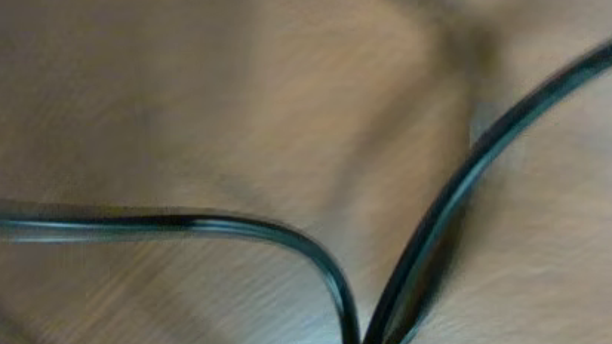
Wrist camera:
Query: So how far is the spot at x=205, y=300 from the spot at x=418, y=140 in inches?
Result: Approx. 2.3 inches.
Query: From where this photo was taken, how far away is the spot at x=586, y=135 in inches?
Result: Approx. 2.8 inches.
Query: Give me the range from the camera to the spot at x=517, y=9. (in inches)
Result: Approx. 2.8 inches.
